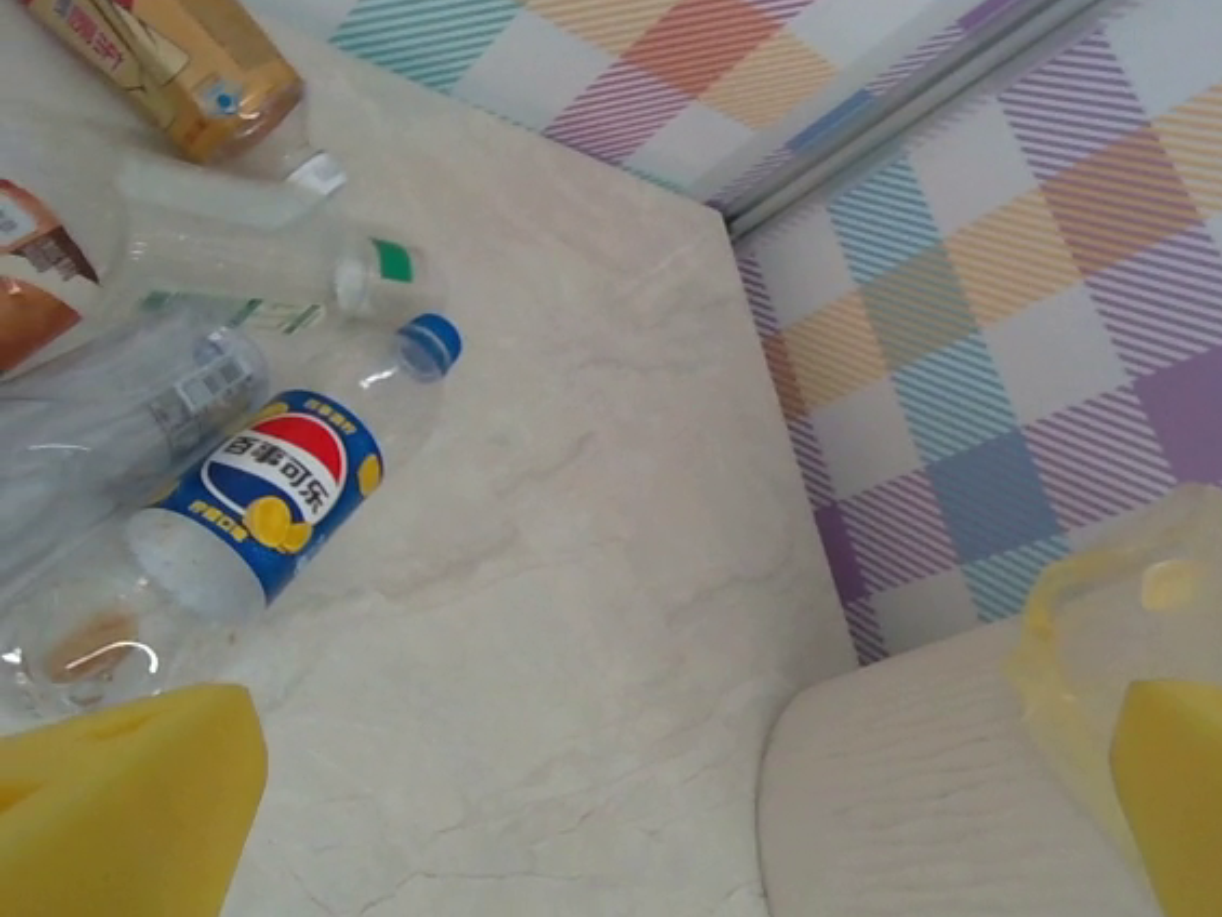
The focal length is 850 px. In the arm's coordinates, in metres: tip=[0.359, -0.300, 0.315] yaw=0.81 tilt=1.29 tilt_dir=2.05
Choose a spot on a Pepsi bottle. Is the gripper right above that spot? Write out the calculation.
Pepsi bottle: at (137, 615)
Where the gripper would land: below the image
Offset right in the image ~ 0.008 m
Offset up in the image ~ 0.109 m
Image right, in the arm's axes = (cos(yaw), sin(yaw)) = (cos(0.81), sin(0.81)) = (0.689, 0.724)
Image up, in the arm's axes = (-sin(yaw), cos(yaw)) = (-0.724, 0.689)
Move = offset right * image right + offset up * image up = 0.008 * (0.689, 0.724) + 0.109 * (-0.724, 0.689) = (-0.073, 0.081) m
Target = tip + move = (0.359, -0.300) + (-0.073, 0.081) = (0.286, -0.219) m
Length of the move = sqrt((-0.073)**2 + 0.081**2) = 0.109 m
Lined up (within 0.02 m)? 0.109 >= 0.02, so no
